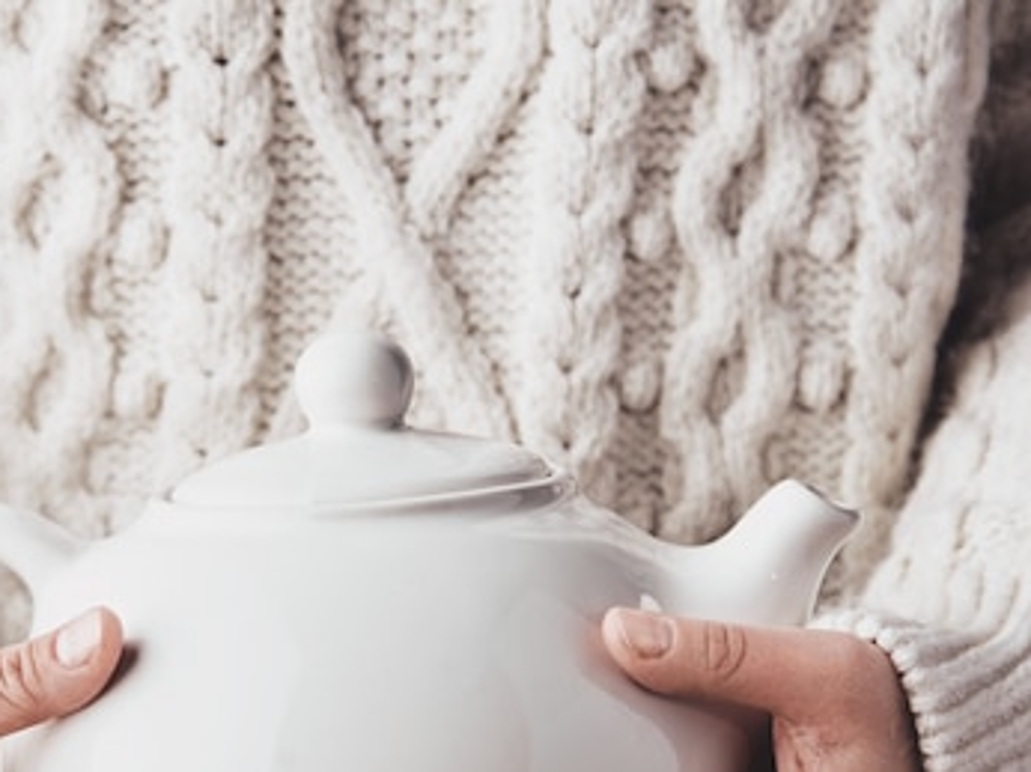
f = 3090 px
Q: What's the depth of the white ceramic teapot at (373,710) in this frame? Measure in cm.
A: Approximately 70.5 centimeters
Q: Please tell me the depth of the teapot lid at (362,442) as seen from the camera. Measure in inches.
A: Approximately 29.7 inches
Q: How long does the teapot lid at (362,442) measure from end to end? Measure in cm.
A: Approximately 9.2 centimeters
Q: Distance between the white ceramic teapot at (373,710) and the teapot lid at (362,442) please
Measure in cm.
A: Approximately 8.1 centimeters
